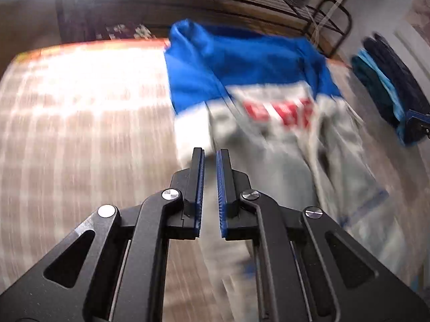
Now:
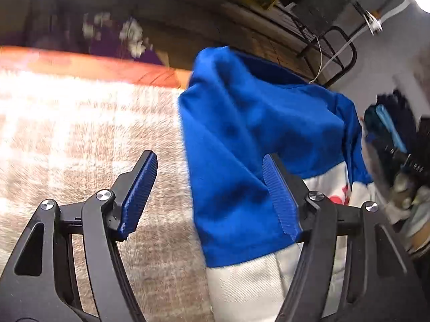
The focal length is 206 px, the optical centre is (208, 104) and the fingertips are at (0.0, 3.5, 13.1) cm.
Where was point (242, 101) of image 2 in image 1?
[199, 45]
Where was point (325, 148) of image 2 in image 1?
[275, 69]
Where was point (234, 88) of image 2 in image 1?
[193, 40]
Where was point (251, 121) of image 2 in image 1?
[205, 54]
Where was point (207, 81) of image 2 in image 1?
[176, 38]
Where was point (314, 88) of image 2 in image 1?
[276, 39]
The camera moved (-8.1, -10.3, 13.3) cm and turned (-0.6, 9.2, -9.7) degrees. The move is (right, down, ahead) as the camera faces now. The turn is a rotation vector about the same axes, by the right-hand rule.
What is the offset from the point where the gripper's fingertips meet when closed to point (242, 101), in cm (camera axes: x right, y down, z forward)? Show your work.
In image 1: (199, 45)
Lens distortion: small
With the camera's turn undone = (199, 45) rotated by (0.6, -9.2, 9.7) degrees = (176, 38)
Disparity in x = 176 - 242 = -66 px
Pixels from centre = 176 - 208 = -32 px
Depth = (focal length * move right - pixels from centre * move ahead) / disparity = (206 * (-8.1) - (-32) * 13.3) / (-66) = (-1668.6 - (-425.6)) / (-66) = -1243 / (-66) = 18.8 cm
Right of the camera = (x - centre x) * depth / focal length = (242 - 208) * 18.8 / 206 = 3.1 cm
Down from the camera = (y - centre y) * depth / focal length = (101 - 104) * 18.8 / 206 = -0.3 cm
Offset = (right, down, depth) - fingertips = (3.1, -0.3, 18.8) - (0.0, 3.5, 13.1) = (3.1, -3.8, 5.7) cm
Between the fingers? no
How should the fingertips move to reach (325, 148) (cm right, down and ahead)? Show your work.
In image 1: (275, 69)
Lens distortion: too large to triangulate
Depth by eye: about 20.8 cm
Right of the camera: about 13.6 cm
Down from the camera: about 5.1 cm
Offset = (right, down, depth) - fingertips = (13.6, 5.1, 20.8) - (0.0, 3.5, 13.1) = (13.6, 1.6, 7.7) cm
Between the fingers? no
